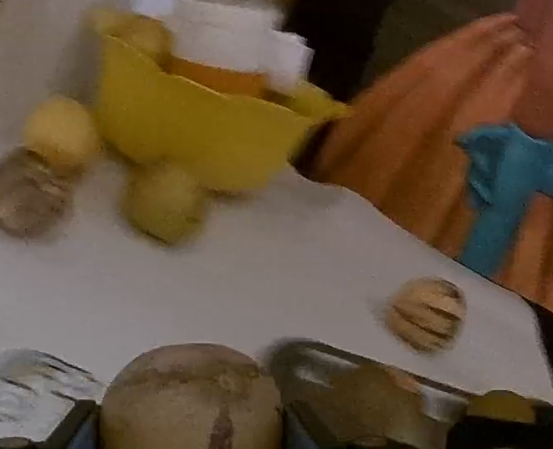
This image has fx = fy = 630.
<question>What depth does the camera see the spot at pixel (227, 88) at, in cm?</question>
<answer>46.2 centimeters.</answer>
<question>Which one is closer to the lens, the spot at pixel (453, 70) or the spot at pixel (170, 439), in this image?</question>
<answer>The spot at pixel (170, 439).</answer>
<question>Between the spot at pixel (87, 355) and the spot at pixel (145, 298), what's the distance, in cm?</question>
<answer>6.6 centimeters.</answer>
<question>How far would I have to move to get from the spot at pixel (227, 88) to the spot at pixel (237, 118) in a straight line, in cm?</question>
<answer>4.6 centimeters.</answer>
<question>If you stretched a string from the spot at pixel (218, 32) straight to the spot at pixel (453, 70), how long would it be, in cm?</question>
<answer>43.6 centimeters.</answer>
